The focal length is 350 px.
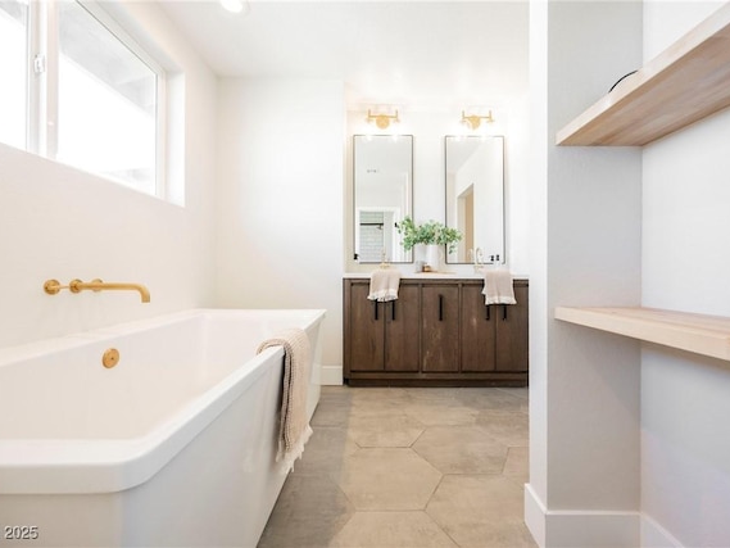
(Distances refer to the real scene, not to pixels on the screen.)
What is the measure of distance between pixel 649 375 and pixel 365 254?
8.37ft

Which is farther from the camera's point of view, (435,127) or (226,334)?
(435,127)

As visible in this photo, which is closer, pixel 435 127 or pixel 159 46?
pixel 159 46

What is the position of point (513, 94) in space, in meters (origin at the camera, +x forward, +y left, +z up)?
(3.13, -1.35, 1.63)

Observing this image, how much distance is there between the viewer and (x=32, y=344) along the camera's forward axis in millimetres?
1303

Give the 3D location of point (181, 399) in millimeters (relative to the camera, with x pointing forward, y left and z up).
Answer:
(1884, 965, -664)

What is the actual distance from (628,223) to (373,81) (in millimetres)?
2477

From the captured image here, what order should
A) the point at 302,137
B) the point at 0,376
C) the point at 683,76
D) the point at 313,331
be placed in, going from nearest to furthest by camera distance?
the point at 683,76 < the point at 0,376 < the point at 313,331 < the point at 302,137

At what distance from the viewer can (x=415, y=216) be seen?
3.43 metres

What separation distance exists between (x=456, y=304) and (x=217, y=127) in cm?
246

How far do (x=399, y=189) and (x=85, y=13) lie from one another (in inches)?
95.7

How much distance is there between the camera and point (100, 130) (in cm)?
191

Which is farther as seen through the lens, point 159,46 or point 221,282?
point 221,282

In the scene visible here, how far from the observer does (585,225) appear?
1145mm

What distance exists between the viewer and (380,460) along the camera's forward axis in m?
1.71

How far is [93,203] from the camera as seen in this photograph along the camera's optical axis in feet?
5.37

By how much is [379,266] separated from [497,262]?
3.77 feet

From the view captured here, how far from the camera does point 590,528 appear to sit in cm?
112

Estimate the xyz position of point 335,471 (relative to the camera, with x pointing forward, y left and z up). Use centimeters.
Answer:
(161, 13, -91)

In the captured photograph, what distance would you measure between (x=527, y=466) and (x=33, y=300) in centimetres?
220

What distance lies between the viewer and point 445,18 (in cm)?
223

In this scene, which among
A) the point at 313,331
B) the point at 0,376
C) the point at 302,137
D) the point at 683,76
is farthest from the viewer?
the point at 302,137

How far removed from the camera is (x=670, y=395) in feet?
3.32
